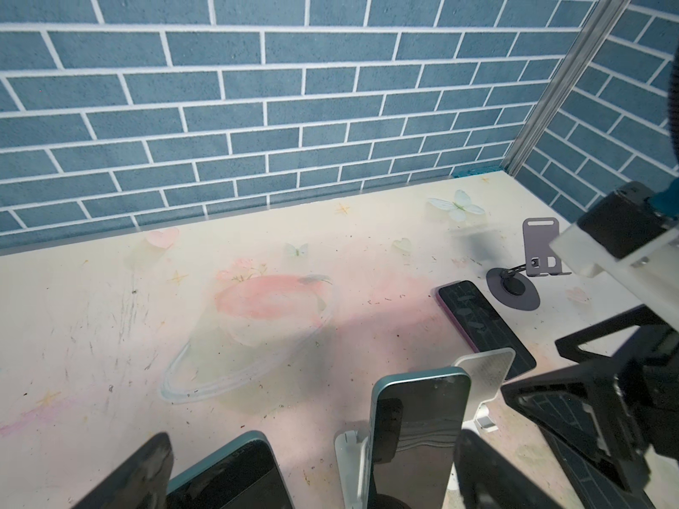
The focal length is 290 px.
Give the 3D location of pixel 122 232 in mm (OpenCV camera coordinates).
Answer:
(-396, -38, 487)

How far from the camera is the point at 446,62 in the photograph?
0.547 metres

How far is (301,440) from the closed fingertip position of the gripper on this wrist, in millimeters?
260

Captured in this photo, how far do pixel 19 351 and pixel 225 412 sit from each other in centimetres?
27.8

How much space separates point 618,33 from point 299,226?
65.8 centimetres

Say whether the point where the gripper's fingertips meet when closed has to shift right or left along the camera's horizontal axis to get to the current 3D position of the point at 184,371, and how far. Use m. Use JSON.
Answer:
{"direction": "left", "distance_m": 0.185}

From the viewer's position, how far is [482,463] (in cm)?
7.8

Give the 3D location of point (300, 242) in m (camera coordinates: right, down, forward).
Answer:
(-0.072, -0.017, 0.511)

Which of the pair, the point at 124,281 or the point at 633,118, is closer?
the point at 124,281

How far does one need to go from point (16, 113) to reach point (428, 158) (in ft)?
2.296

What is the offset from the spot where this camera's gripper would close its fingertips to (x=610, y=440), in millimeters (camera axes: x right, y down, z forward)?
(148, 30, 65)

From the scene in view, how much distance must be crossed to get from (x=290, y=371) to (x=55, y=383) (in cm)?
28.2

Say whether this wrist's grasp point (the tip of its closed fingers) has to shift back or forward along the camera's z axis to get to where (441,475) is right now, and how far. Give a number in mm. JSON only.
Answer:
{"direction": "forward", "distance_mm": 140}

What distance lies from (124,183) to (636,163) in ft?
2.984

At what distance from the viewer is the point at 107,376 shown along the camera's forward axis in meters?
0.314

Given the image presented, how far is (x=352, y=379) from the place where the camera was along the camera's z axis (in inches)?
14.29

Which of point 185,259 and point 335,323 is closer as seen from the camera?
point 335,323

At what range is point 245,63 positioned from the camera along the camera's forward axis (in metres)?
0.415

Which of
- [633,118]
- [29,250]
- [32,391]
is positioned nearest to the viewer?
[32,391]

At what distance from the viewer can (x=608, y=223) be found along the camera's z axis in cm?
17.8

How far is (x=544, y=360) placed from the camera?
42.8 centimetres

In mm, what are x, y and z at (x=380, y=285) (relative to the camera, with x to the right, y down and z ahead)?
(65, 50, 474)

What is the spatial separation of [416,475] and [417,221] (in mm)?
449

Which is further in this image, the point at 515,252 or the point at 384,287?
the point at 515,252

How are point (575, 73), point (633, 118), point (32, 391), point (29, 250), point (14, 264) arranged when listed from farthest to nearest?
point (575, 73), point (633, 118), point (29, 250), point (14, 264), point (32, 391)

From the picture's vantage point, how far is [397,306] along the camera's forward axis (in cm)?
45.1

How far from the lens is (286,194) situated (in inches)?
23.48
